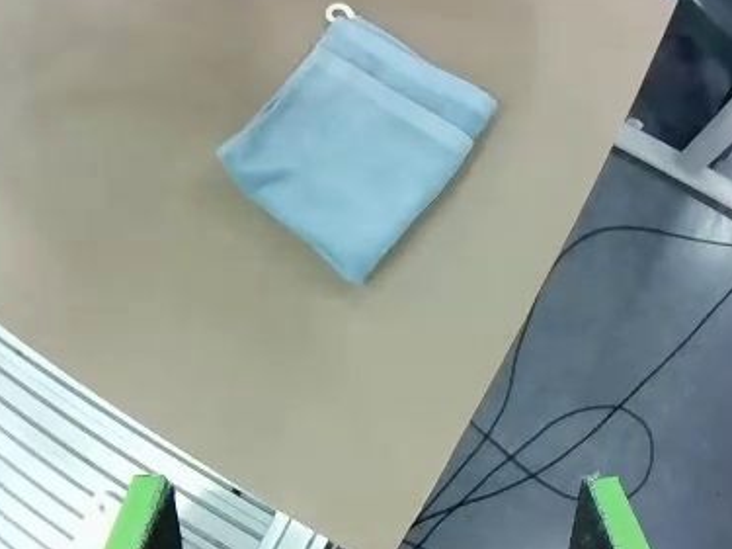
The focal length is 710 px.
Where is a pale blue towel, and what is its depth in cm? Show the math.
Position in the image: (367, 133)
Opposite edges: (283, 224), (424, 61)
Size in the image = sqrt((424 - 283)^2 + (224 - 61)^2) = 216 px
True size ≈ 19.1 cm
Distance from the camera = focal length * true size / size in the image = 710 * 19.1 / 216 = 62.8 cm
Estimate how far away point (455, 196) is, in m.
0.604
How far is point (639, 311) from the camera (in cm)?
145.0
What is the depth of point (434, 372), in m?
0.582
